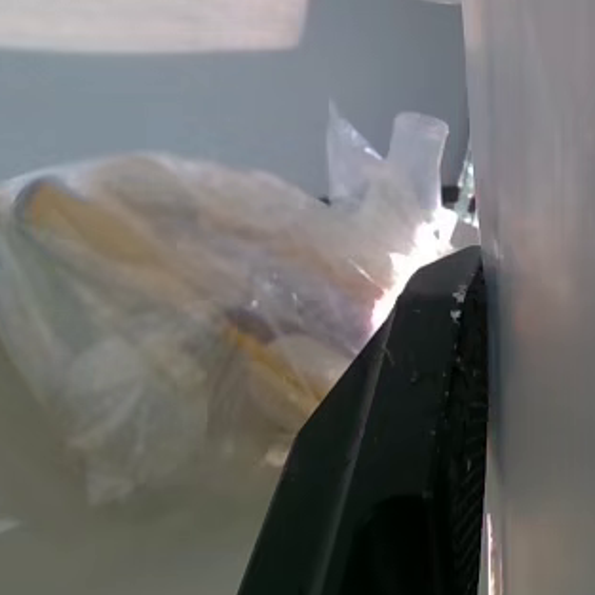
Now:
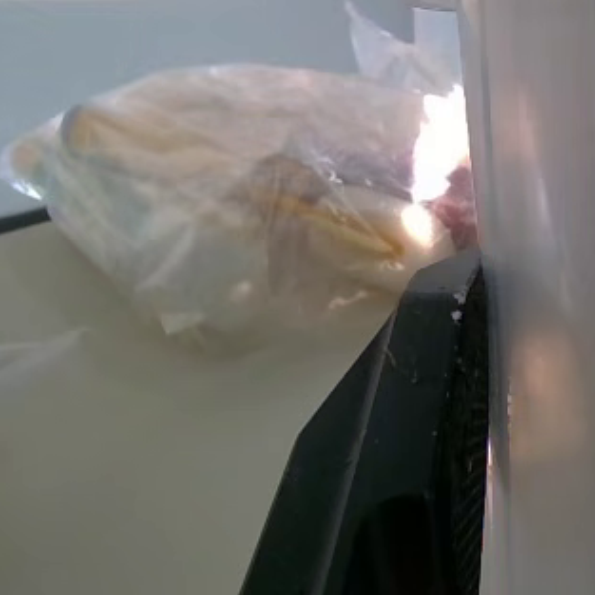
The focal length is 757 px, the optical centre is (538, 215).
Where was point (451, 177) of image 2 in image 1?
hidden
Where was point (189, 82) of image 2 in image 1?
[158, 176]
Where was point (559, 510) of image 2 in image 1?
moved
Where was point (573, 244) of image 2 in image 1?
moved
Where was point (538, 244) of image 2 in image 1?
moved
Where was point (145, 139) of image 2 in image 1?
[103, 238]
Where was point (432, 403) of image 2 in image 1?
on the gripper
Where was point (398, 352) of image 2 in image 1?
on the gripper
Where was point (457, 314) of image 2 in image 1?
on the gripper
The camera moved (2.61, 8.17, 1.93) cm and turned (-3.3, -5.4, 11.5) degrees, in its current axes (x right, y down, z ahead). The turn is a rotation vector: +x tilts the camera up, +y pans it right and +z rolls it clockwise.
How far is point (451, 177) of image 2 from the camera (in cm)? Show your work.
Same point in image 1: hidden, so can't triangulate
Depth by eye ≈ 43.7 cm
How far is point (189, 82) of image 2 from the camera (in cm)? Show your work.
Same point in image 1: (158, 176)
Lens distortion: small
Corrected for the turn = (158, 176) rotated by (3.3, 5.4, -11.5) degrees = (238, 202)
Parallax in y = 202 − 82 = 120 px
Pixels from centre = 202 − 215 = -13 px
Depth = (focal length × move down − pixels from centre × move ahead) ÷ parallax = (757 × 8.17 − (-13) × 1.93) ÷ 120 = (6184.69 − (-25.09)) ÷ 120 = 6209.78 ÷ 120 = 51.7 cm
